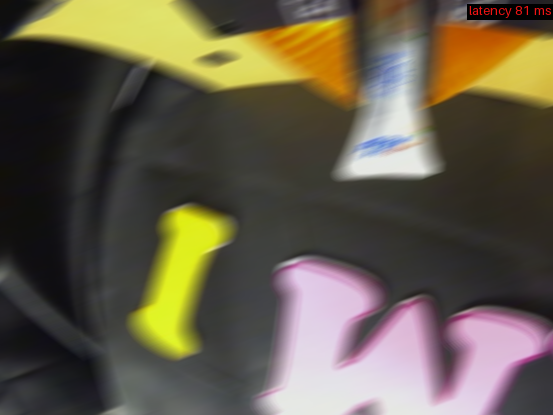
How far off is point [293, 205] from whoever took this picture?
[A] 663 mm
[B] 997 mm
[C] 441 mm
[C] 441 mm
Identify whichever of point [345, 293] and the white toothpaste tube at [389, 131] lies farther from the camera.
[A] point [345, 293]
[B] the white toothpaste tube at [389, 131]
[A] point [345, 293]
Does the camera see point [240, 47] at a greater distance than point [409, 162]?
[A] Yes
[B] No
[A] Yes
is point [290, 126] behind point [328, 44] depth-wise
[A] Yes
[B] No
[A] Yes
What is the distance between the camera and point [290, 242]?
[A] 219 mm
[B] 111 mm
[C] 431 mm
[C] 431 mm
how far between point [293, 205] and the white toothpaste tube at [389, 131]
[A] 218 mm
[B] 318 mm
[B] 318 mm
